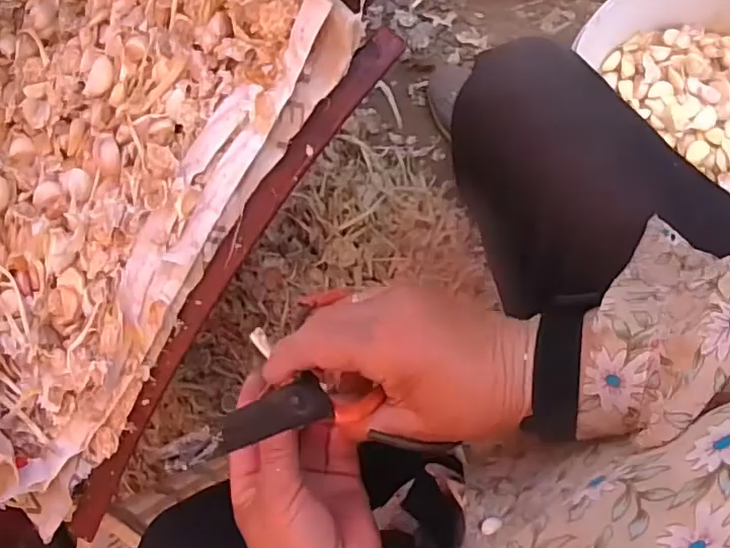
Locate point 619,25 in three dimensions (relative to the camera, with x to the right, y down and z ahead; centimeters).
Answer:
(24.2, -25.6, 55.6)

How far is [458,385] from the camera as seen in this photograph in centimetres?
27.1

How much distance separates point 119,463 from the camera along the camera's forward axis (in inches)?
19.29

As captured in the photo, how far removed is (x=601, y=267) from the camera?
1.096 feet

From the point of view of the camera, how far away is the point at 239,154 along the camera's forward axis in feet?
1.384

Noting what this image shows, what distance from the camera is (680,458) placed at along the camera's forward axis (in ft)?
0.656

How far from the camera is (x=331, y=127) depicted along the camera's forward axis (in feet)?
1.445

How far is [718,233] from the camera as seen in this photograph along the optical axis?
340mm

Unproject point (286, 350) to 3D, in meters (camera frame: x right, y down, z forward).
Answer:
(-0.037, 0.033, 0.281)

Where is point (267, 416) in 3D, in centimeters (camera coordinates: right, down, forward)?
(-4.3, 5.7, 25.5)

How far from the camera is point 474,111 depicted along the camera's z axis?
388 millimetres

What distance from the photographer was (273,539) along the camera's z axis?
0.966ft
